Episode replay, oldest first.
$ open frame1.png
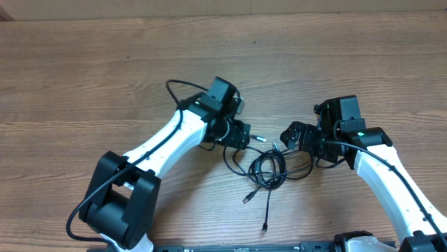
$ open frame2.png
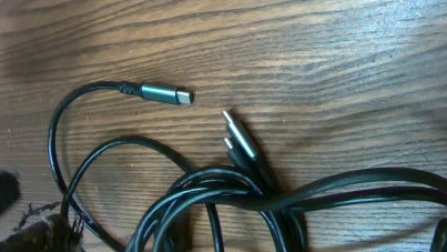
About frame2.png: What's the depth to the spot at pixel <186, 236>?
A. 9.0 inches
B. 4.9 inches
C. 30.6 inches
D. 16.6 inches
A

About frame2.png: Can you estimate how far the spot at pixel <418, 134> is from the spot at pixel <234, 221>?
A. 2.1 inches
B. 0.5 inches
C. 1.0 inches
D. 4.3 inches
D

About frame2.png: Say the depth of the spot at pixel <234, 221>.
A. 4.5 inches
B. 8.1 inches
B

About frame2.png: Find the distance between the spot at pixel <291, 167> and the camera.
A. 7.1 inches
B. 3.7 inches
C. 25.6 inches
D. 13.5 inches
A

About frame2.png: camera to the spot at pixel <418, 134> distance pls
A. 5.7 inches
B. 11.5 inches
A

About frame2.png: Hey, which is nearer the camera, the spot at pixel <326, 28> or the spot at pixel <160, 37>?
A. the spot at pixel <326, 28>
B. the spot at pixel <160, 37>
A

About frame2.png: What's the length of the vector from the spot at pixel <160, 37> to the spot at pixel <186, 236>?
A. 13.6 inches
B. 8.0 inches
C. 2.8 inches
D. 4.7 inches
D

